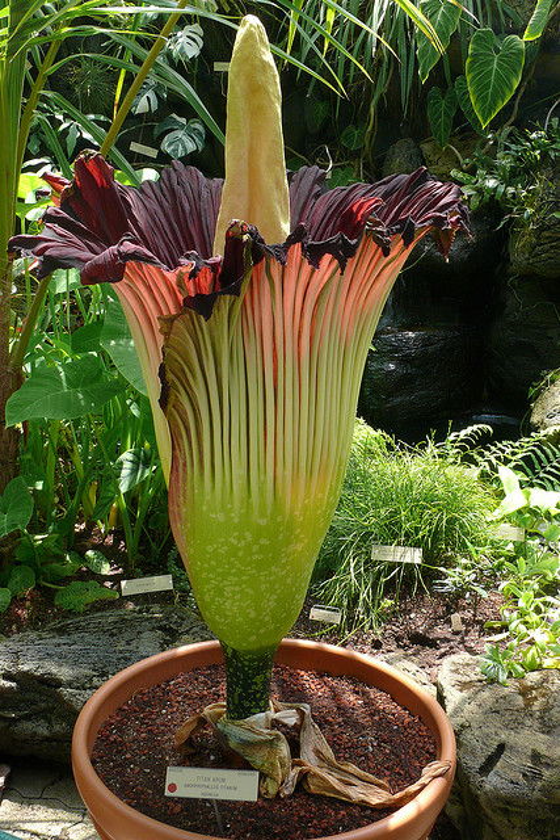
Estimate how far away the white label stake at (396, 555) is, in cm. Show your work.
Edge pixels: (371, 552), (422, 557)
True size ≈ 16.8 cm
Apparent size = √((422 - 371)² + (557 - 552)²) = 51 px
Focal length ≈ 700 px
Depth = focal length · true size / apparent size = 700 · 16.8 / 51 = 230.6 cm
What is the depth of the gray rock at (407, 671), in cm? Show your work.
Edge pixels: (377, 655), (436, 694)
True size ≈ 20.0 cm
Apparent size = √((436 - 377)² + (694 - 655)²) = 71 px
Depth = focal length · true size / apparent size = 700 · 20.0 / 71 = 197.2 cm
